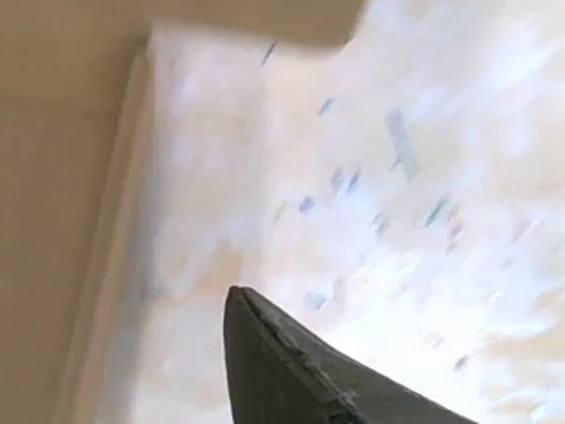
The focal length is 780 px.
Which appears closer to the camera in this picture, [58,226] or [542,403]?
[58,226]

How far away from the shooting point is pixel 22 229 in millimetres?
270

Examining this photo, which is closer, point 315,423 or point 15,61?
point 315,423

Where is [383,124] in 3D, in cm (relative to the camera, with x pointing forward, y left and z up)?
(28.5, -3.3, 3.1)

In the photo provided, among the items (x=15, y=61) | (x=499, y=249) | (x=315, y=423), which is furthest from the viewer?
(x=499, y=249)

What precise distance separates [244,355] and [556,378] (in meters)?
0.188

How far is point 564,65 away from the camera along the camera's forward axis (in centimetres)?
29.2

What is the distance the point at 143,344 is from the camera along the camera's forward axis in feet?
0.910

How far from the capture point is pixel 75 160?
0.272 metres

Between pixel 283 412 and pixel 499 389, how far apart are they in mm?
198

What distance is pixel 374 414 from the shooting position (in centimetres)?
9.2

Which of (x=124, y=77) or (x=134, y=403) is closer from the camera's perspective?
(x=124, y=77)

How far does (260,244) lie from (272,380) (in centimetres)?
16.6

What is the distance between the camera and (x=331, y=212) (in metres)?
0.284

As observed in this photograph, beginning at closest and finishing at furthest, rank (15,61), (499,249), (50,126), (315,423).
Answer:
1. (315,423)
2. (15,61)
3. (50,126)
4. (499,249)

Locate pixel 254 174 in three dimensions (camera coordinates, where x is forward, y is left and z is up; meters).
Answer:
(0.280, 0.011, 0.013)

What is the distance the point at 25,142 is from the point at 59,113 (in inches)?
0.64

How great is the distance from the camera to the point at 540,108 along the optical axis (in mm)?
291

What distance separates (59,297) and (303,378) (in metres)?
0.187

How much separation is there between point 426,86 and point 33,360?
16.9cm

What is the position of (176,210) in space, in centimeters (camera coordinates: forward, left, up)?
(27.7, 3.9, 0.1)

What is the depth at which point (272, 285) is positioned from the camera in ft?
0.926

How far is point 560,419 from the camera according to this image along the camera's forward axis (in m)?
0.295
